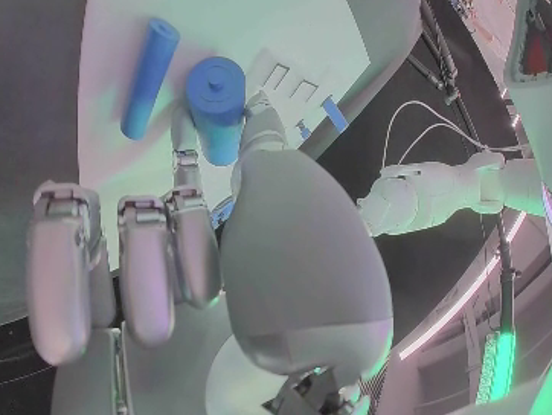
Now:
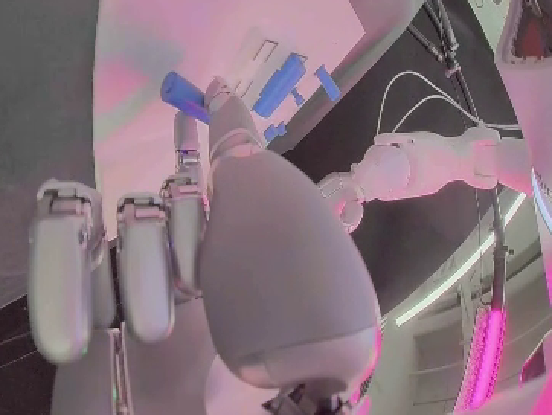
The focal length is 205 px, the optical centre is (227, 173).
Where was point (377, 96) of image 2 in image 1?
[380, 130]
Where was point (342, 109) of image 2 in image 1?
[345, 142]
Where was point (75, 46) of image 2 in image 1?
[57, 56]
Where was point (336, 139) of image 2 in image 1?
[339, 173]
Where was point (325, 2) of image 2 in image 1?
[335, 26]
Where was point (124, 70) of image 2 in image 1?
[113, 89]
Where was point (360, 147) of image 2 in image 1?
[365, 183]
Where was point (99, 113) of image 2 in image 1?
[86, 138]
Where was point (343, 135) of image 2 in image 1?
[347, 168]
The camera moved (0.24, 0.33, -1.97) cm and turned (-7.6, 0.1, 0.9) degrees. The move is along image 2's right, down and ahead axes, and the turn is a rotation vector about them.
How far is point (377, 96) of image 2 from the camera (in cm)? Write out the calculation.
Same point in image 1: (380, 130)
Lens distortion: too large to triangulate
Estimated depth: about 60.5 cm
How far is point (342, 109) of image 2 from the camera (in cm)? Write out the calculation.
Same point in image 1: (345, 142)
Lens distortion: too large to triangulate
Estimated depth: about 70.3 cm
